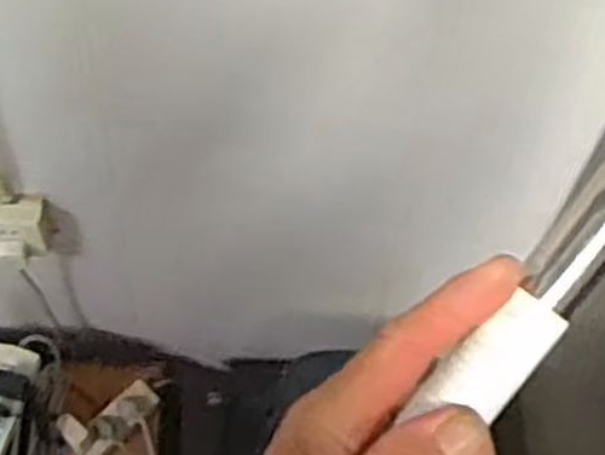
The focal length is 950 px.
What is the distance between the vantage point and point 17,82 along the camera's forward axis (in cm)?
108.4

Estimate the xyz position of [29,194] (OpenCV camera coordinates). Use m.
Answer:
(-0.361, -0.044, 1.236)

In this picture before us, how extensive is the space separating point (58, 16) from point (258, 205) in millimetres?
440

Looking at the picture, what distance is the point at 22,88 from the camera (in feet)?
3.598

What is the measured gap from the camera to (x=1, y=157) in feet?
3.860

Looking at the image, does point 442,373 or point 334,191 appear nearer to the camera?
point 442,373

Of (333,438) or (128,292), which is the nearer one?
(333,438)

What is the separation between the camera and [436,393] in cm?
31.2

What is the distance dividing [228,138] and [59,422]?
55.4cm

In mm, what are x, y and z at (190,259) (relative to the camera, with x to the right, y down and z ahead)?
(-169, 48, 1421)

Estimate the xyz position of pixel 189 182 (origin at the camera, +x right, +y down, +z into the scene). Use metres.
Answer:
(-0.158, -0.063, 1.309)

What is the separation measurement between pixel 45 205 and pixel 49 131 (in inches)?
4.55

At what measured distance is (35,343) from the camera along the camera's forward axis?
1.457 m

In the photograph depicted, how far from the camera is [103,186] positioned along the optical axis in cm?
128.8

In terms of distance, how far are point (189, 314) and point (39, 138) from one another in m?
0.420

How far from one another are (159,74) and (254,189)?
24.9 cm

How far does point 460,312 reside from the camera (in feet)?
1.005

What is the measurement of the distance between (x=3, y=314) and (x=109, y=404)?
0.733 ft

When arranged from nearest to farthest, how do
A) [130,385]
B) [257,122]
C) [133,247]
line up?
[257,122], [133,247], [130,385]

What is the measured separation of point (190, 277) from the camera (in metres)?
1.444

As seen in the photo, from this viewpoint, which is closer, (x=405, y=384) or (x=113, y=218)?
(x=405, y=384)

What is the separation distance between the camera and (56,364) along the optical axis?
1483mm

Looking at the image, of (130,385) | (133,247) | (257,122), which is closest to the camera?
(257,122)
